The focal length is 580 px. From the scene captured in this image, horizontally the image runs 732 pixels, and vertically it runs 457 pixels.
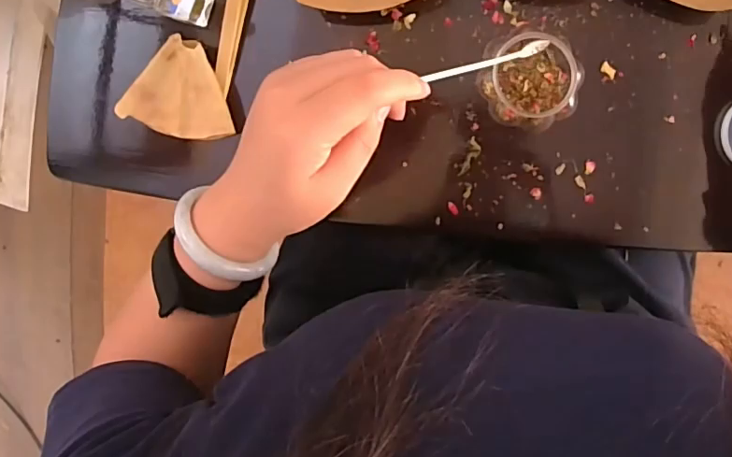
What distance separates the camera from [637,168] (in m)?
0.377

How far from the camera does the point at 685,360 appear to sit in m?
0.229

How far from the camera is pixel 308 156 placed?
25.3cm

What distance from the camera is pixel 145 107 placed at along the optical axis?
42.5cm

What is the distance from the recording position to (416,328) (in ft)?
0.788

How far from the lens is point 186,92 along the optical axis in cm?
41.2

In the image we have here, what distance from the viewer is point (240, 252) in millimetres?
304
